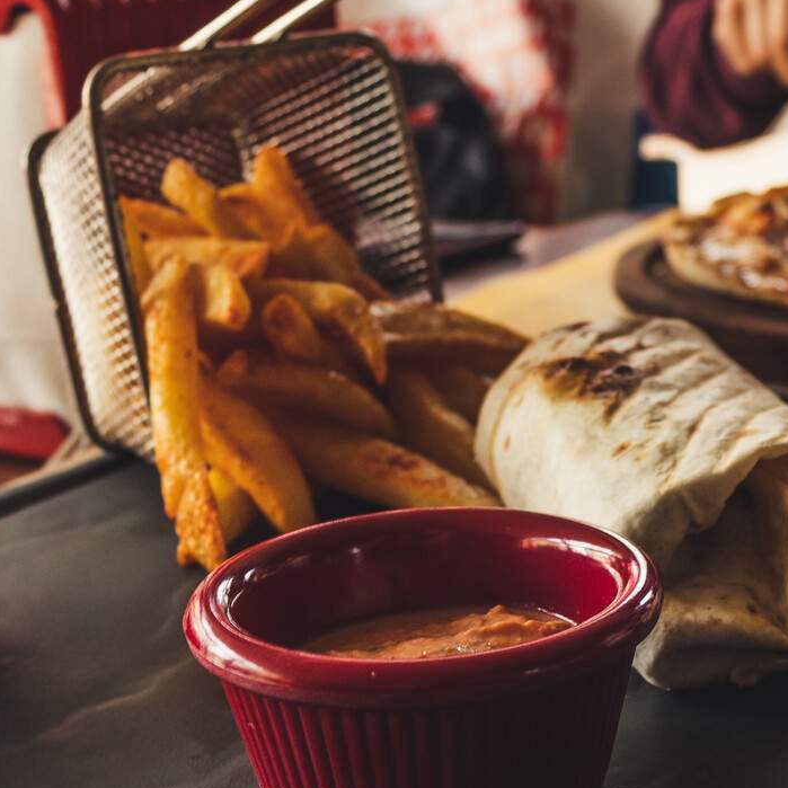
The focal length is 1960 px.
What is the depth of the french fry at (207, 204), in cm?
50.2
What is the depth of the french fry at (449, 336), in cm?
50.3
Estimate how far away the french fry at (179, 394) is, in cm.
45.8
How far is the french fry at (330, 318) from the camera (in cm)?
47.6
